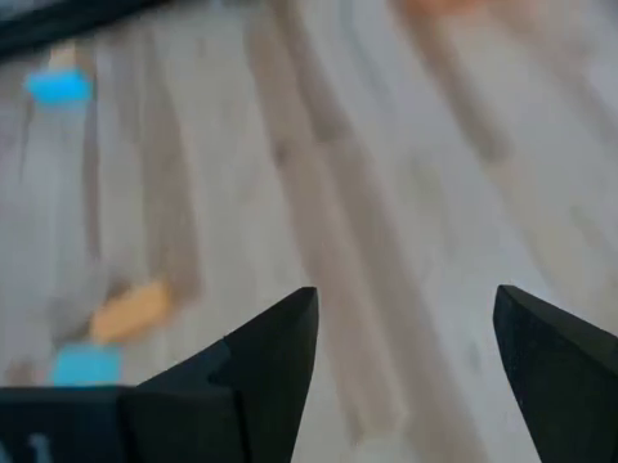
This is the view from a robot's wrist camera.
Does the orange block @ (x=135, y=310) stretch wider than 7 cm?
No

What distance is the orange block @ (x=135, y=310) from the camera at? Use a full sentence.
The camera is separated from the orange block @ (x=135, y=310) by 34 cm.

